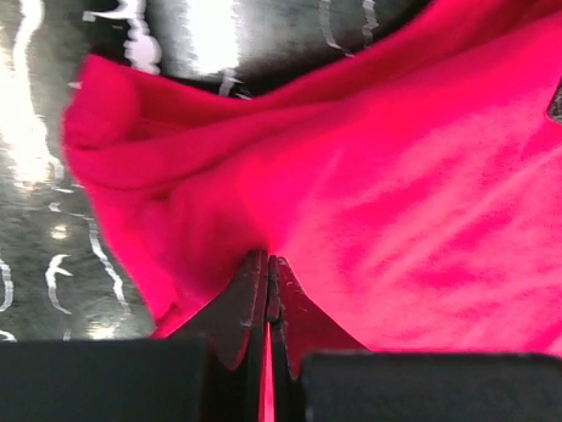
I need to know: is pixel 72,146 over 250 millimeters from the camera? No.
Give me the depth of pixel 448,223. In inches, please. Close to 6.9 inches.
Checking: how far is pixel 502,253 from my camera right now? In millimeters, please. Maybe 191 millimeters.
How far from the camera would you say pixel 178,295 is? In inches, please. The depth is 6.2 inches.
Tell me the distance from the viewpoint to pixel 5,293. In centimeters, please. Roughly 16.7 centimeters from the viewpoint.
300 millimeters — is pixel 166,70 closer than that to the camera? Yes.
